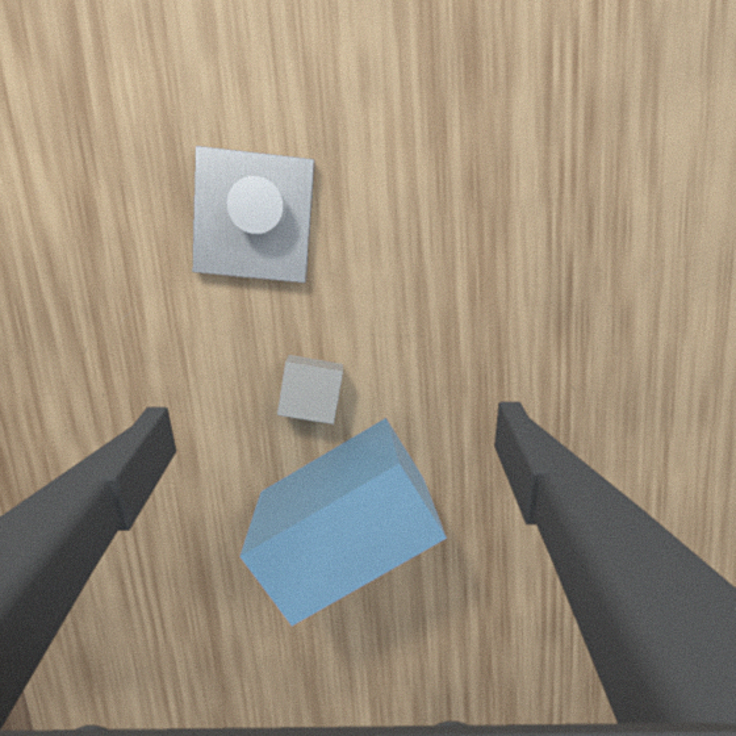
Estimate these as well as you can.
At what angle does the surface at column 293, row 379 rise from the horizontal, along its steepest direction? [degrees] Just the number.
0

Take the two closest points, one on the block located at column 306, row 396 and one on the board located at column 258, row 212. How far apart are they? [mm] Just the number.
47

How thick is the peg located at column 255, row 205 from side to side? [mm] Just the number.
31

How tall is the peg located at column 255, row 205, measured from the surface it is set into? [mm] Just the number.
18

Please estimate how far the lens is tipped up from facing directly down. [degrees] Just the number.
13

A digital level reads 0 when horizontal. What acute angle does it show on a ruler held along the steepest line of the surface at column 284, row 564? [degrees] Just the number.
0

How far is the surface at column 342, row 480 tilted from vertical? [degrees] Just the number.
0

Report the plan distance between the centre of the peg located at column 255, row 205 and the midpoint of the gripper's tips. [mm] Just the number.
84

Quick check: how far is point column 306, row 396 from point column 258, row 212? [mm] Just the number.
111

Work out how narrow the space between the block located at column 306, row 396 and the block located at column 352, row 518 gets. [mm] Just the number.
21

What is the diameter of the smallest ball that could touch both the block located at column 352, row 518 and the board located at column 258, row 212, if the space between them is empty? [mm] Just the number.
104

